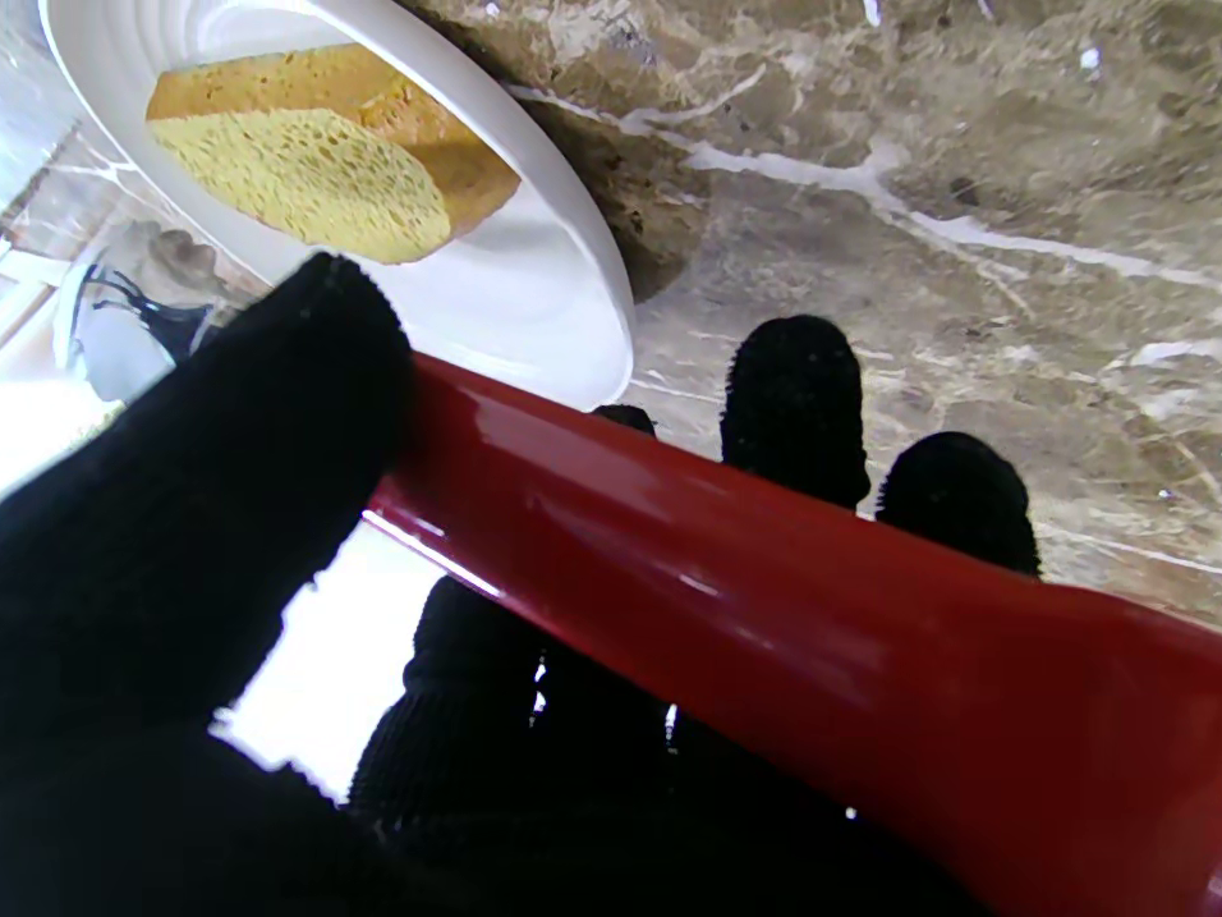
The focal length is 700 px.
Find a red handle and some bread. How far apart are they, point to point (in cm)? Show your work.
Red handle: pixel (1116, 762), depth ~ 6.2 cm
Bread: pixel (303, 132), depth ~ 24.2 cm
Difference in the image plane ~ 20.1 cm
Depth difference = 24.2 - 6.2 = 18.0 cm
Distance = sqrt(difference in the image plane**2 + depth difference**2) = sqrt(20.1**2 + 18.0**2) = 27.0 cm
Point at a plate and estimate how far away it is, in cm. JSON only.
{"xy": [514, 298], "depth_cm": 30.6}
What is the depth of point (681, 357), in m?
0.334
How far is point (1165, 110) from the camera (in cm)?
14.6
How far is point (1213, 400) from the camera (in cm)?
21.4
